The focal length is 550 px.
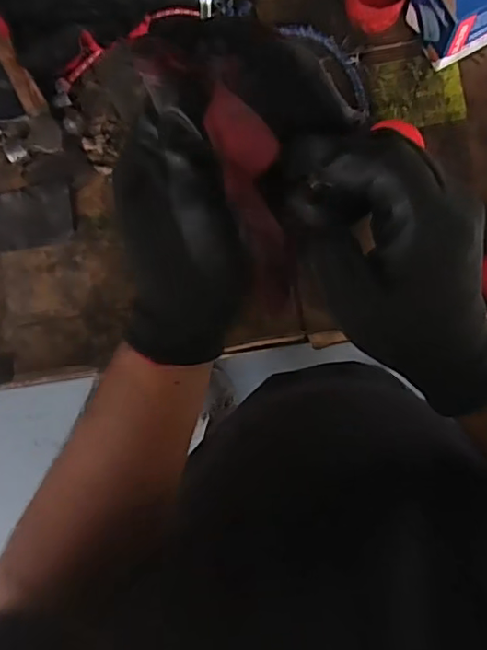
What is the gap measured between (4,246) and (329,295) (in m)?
0.487

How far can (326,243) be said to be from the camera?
26.2cm

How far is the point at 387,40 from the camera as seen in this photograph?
625 millimetres

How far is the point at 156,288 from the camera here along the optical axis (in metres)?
0.293

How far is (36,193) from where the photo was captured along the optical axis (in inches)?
25.22

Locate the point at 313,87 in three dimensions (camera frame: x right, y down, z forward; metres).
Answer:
(0.032, -0.110, 0.253)

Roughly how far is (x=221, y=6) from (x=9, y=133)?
287 millimetres

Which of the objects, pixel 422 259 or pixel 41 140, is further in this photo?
pixel 41 140

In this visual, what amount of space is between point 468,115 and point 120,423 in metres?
0.535

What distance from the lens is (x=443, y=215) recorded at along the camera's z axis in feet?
0.795

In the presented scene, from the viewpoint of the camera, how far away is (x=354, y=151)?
9.58 inches

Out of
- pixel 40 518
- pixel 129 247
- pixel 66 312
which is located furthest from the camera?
pixel 66 312

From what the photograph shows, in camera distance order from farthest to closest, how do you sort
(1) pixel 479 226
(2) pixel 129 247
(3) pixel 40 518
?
1. (3) pixel 40 518
2. (2) pixel 129 247
3. (1) pixel 479 226

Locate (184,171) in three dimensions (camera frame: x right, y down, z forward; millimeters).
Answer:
(-28, -73, 259)

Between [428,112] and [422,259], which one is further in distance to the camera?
[428,112]

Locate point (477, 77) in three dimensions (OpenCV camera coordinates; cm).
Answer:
(26.5, -28.0, 61.8)

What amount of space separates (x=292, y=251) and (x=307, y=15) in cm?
49.4

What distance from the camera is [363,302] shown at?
0.266 metres

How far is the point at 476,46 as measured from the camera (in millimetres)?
603

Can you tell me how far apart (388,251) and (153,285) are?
12.4cm

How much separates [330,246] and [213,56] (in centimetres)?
10.2

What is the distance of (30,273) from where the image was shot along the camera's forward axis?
636mm

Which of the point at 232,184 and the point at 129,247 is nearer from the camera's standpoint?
the point at 232,184
